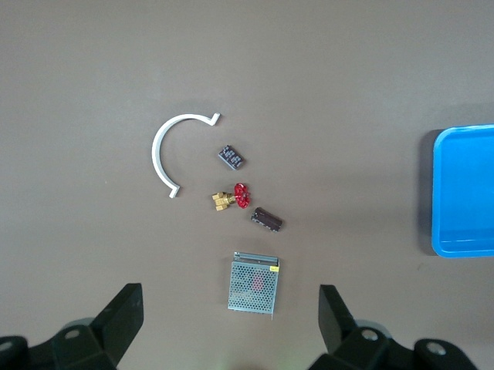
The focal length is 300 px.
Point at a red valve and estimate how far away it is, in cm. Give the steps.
Location: (242, 198)
Endpoints: (241, 183), (243, 208)
Size in pixels = √((243 - 241)² + (208 - 183)²) = 25 px
Physical size ≈ 5.0 cm
Depth = focal length · physical size / size in pixels = 300 · 5.0 / 25 = 60.0 cm
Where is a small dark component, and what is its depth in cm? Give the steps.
Location: (263, 217)
Endpoints: (254, 212), (280, 226)
Size in pixels = √((280 - 254)² + (226 - 212)²) = 30 px
Physical size ≈ 6.2 cm
Depth = focal length · physical size / size in pixels = 300 · 6.2 / 30 = 62.0 cm
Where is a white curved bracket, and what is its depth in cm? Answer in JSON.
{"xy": [157, 142], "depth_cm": 61.1}
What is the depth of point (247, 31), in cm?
58.7
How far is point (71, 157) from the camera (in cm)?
64.6
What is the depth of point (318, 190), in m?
0.629
